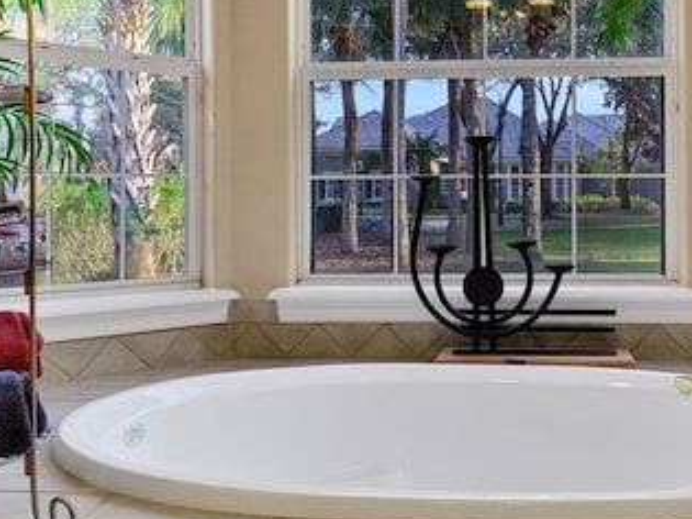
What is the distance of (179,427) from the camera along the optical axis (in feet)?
6.93

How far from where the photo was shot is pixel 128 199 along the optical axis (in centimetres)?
277

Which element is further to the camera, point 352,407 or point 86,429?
point 352,407

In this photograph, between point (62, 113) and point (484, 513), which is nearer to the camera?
point (484, 513)

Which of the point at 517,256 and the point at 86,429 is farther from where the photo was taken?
the point at 517,256

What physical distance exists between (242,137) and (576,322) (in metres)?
1.32

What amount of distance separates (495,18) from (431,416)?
1.39m

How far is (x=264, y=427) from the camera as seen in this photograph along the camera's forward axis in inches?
88.4

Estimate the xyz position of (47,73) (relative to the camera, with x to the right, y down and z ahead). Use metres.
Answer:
(-0.92, -0.59, 2.62)

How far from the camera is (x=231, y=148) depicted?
2.84 m

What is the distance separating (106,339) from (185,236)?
18.0 inches

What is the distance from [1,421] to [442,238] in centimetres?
166

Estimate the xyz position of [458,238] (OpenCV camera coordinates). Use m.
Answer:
(0.40, -0.07, 2.76)

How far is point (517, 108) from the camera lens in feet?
8.83

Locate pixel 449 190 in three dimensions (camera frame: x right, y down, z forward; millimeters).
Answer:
(367, -245, 2761)

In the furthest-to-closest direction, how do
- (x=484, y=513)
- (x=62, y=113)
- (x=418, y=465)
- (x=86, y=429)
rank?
(x=62, y=113)
(x=418, y=465)
(x=86, y=429)
(x=484, y=513)

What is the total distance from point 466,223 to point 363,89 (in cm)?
61

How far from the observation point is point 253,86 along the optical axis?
9.22ft

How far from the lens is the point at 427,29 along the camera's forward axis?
9.03 ft

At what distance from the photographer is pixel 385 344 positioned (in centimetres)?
270

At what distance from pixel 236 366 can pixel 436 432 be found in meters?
0.74

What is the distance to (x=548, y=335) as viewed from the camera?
257 centimetres

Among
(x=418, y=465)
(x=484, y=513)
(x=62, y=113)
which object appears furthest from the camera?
(x=62, y=113)
